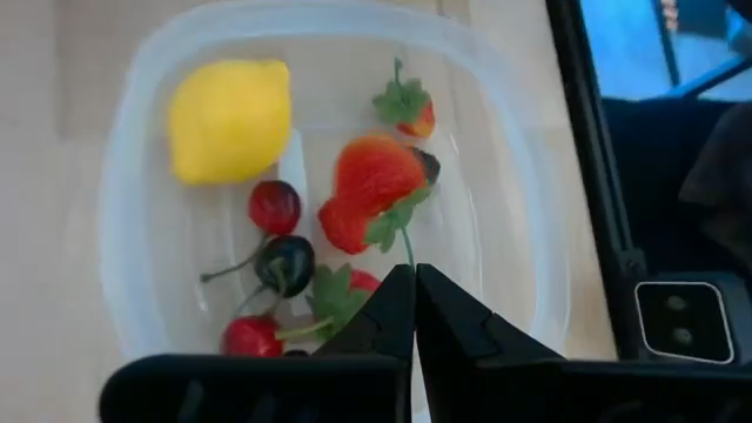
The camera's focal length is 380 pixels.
Question: What's the grasp width for the yellow lemon @ (228, 129) (metres)? A rough figure will do. Number only.
Answer: 0.04

Question: open gripper how much for the red cherry @ (275, 200) (metres)? A rough figure will do. Number only.
Answer: 0.02

Question: Which is further into the scene, the container @ (179, 230) or the yellow lemon @ (228, 129)?
Answer: container

